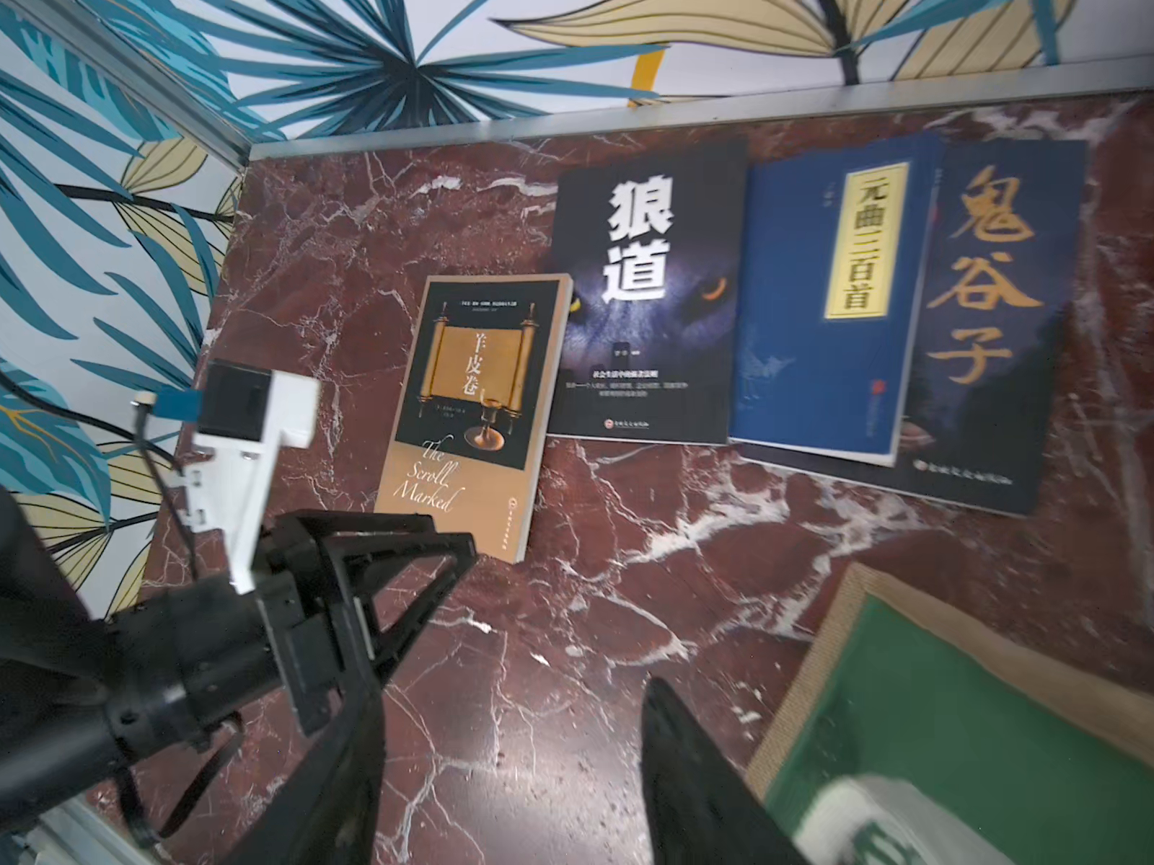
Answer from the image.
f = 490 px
The horizontal direction the navy book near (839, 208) must move in the image to reach the cover near (464, 452) is left.
In image terms, the vertical direction the cover near (464, 452) must move to reach the navy book is up.
